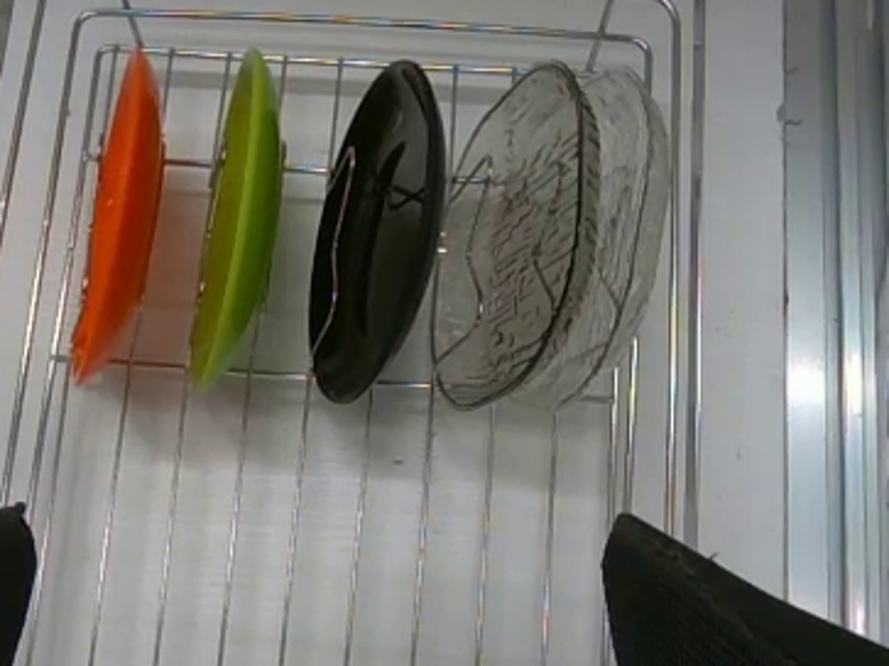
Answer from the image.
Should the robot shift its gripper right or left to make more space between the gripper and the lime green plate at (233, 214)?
right
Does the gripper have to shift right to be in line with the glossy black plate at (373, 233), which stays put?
yes
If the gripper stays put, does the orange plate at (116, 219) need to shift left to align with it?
no
